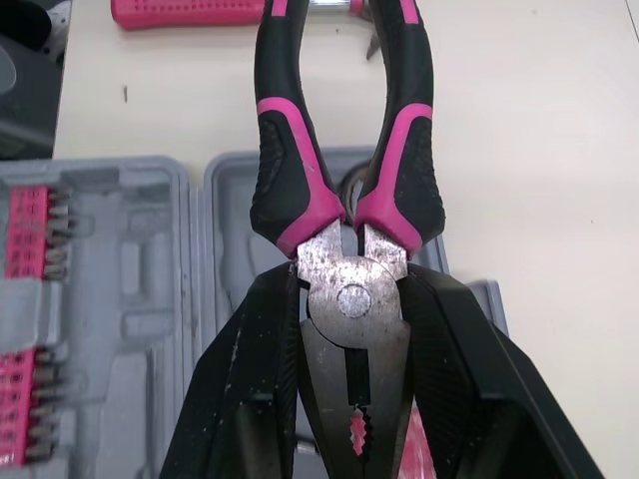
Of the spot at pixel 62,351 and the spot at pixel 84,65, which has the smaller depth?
the spot at pixel 62,351
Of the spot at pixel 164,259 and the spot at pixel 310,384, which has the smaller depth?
the spot at pixel 310,384
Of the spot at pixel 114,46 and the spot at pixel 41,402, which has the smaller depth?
the spot at pixel 41,402
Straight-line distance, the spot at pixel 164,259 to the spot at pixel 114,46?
141 mm
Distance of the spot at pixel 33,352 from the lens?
170 mm
